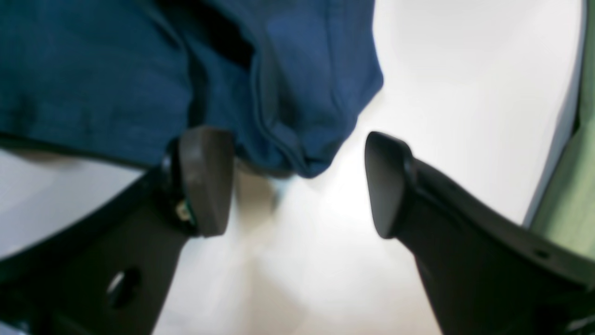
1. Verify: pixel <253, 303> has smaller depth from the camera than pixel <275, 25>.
Nope.
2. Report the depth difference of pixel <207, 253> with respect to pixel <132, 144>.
~35 millimeters.
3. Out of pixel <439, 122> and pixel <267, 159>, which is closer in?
Pixel <267, 159>.
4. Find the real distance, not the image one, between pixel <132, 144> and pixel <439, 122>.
~157 millimeters.
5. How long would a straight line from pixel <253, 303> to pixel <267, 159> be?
~94 millimeters.
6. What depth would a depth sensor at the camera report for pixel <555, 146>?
~171 millimeters.
